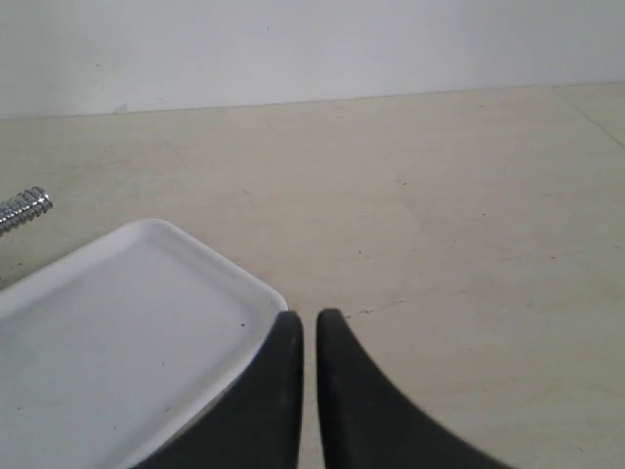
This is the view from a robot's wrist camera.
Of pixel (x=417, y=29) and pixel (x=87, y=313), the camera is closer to pixel (x=87, y=313).
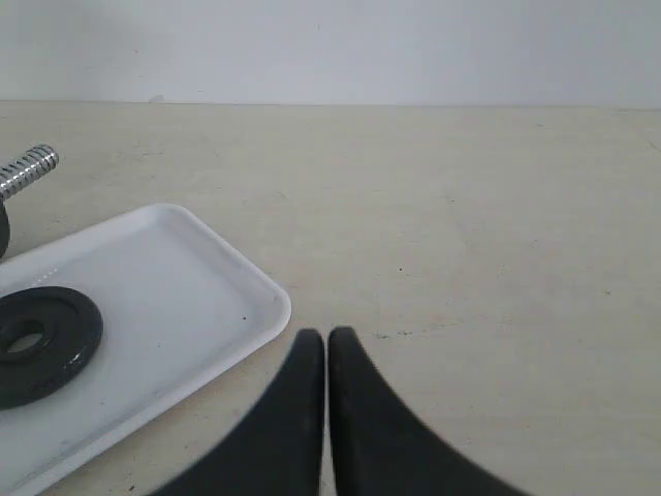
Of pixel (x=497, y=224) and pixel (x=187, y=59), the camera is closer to pixel (x=497, y=224).
